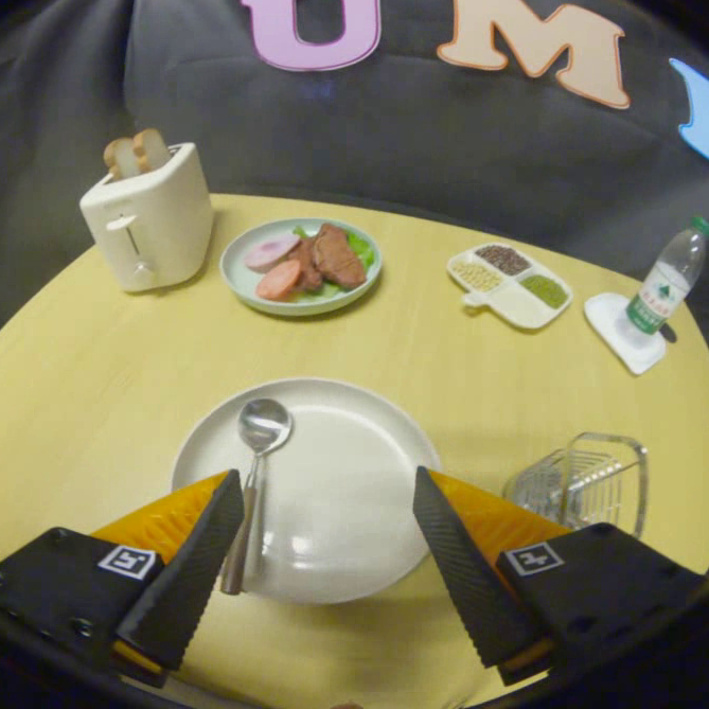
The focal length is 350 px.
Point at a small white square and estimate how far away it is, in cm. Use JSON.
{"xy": [129, 562], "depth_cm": 5.7}
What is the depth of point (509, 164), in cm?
45.6
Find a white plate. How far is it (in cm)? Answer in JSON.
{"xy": [242, 278], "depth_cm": 44.6}
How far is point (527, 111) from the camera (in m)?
0.362
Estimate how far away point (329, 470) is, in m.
0.264
